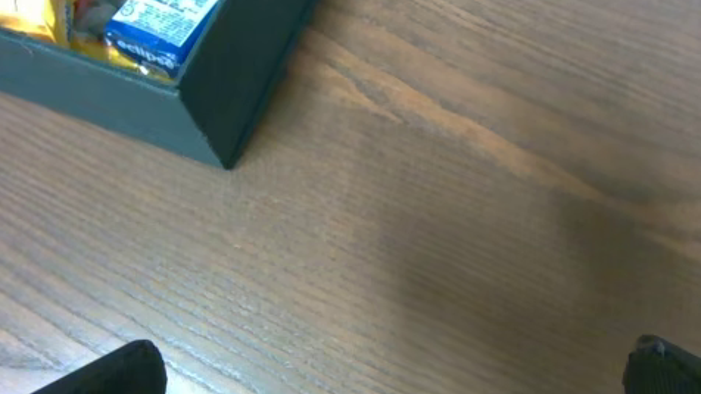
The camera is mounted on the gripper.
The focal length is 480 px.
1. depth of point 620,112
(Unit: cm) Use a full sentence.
Seen from the camera, point 620,112 lies at a depth of 26.5 cm.
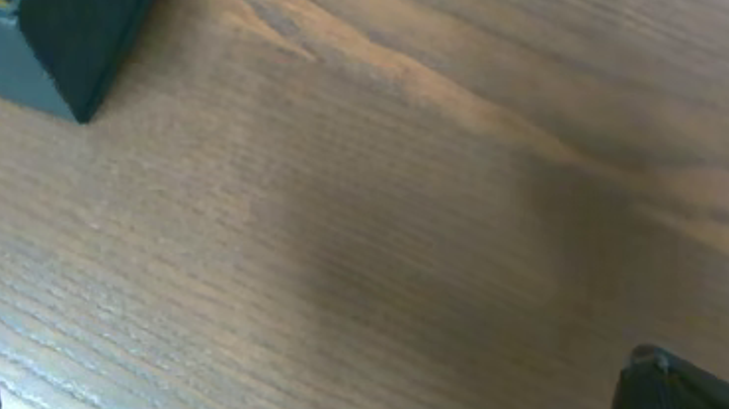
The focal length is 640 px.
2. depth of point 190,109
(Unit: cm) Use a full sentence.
Seen from the camera, point 190,109 lies at a depth of 24.4 cm.
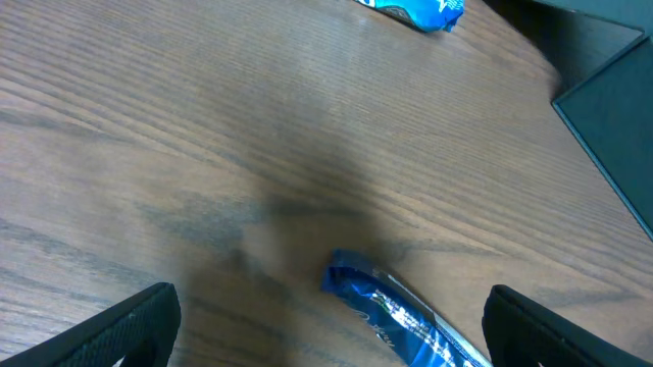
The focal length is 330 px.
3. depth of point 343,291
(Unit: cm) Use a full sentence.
Seen from the camera, point 343,291 lies at a depth of 17.7 cm.
